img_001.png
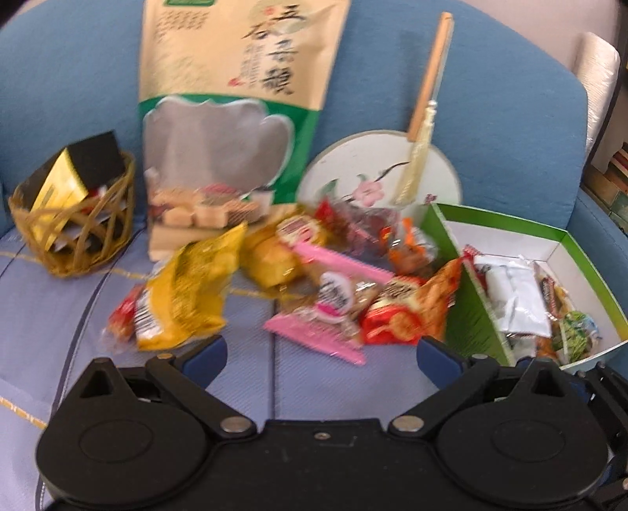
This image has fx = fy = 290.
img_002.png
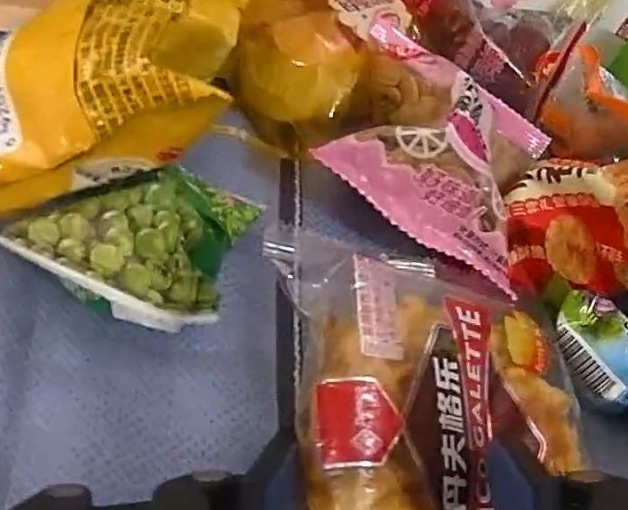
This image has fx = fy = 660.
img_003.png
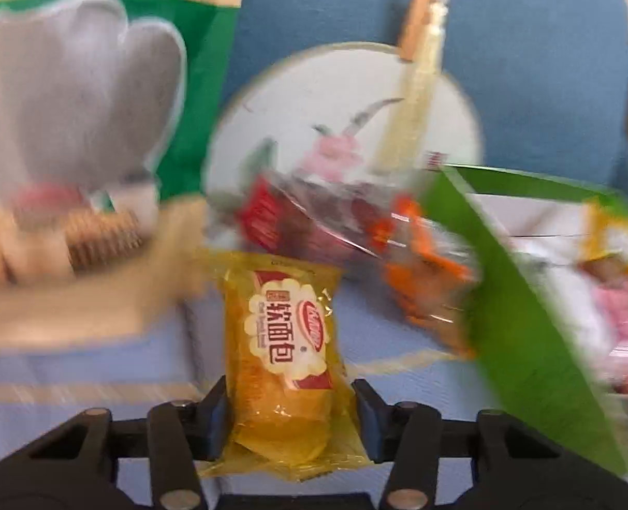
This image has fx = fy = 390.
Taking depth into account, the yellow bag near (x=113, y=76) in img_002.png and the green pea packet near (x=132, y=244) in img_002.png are 4.0 centimeters apart.
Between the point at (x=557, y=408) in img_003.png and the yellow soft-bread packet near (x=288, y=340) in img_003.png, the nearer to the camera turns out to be the yellow soft-bread packet near (x=288, y=340) in img_003.png.
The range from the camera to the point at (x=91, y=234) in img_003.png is 12.8 centimeters.
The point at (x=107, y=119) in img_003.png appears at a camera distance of 12.0 centimeters.
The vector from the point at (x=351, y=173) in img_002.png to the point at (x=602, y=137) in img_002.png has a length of 11.8 centimeters.
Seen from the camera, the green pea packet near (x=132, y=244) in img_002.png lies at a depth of 14.7 centimeters.
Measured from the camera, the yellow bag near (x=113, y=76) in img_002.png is 14.6 centimeters away.
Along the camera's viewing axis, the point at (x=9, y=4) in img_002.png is 20.8 centimeters out.
